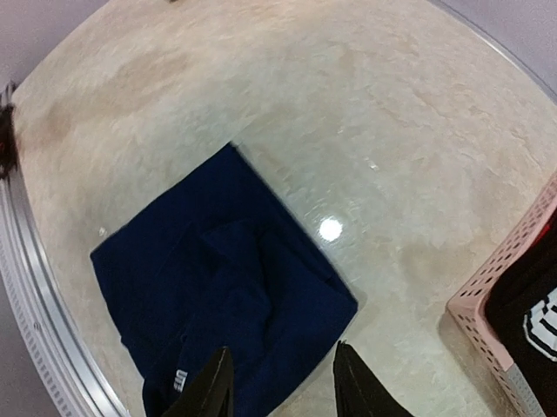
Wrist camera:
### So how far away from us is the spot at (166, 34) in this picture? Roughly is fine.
41cm

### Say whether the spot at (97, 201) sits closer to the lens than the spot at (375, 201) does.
No

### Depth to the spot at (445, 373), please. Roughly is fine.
23cm

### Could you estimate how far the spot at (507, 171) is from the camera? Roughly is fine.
27cm

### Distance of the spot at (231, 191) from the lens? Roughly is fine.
30cm

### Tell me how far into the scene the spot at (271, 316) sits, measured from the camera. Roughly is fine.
25cm

